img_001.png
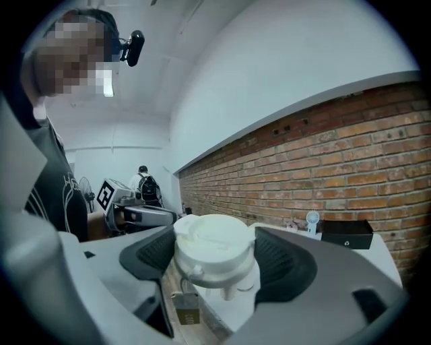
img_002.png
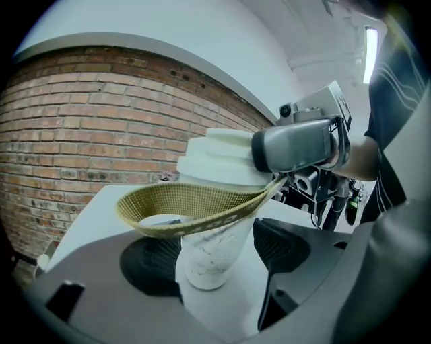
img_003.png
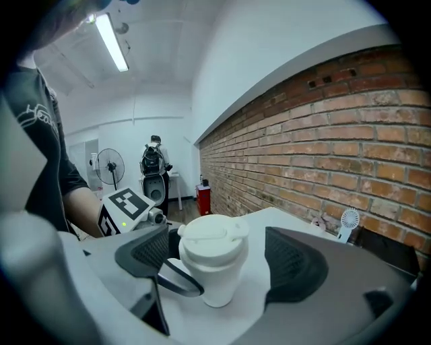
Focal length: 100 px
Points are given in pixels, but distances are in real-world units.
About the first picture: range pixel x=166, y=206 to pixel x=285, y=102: 2653 millimeters
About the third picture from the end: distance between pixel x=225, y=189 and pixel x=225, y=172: 175 millimeters
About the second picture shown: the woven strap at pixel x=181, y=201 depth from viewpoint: 62 millimeters
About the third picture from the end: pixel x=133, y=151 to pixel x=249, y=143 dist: 2516 millimeters
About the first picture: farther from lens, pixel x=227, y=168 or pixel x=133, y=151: pixel x=133, y=151
